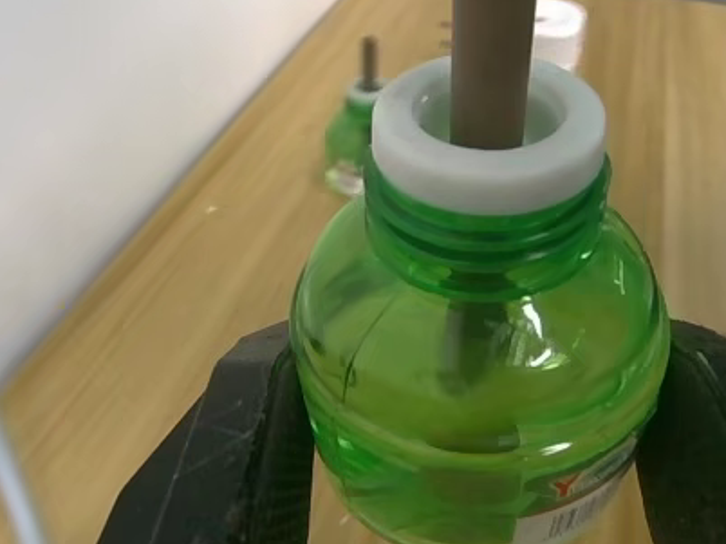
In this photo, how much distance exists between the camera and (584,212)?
0.06 meters

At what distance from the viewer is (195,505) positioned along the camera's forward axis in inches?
2.42

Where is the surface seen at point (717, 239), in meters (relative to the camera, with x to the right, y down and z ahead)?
(0.172, -0.016, 0.333)

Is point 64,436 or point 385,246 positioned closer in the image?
point 385,246

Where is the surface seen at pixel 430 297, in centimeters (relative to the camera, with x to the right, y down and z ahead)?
(0.7, 0.2, 6.8)

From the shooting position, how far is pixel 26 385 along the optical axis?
0.955 feet

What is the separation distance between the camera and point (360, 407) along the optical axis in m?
0.07

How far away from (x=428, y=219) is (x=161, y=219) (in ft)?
1.05

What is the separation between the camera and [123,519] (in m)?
0.06

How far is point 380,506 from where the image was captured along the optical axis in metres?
0.08

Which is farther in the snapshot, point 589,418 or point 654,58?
point 654,58

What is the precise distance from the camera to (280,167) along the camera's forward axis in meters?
0.39

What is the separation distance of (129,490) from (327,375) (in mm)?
22

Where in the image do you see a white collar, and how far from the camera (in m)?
[492, 179], 0.060 m

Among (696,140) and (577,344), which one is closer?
(577,344)

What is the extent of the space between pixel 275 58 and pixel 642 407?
0.43 meters

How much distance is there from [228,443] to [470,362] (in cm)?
2.4

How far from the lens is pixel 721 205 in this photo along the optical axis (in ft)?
1.15
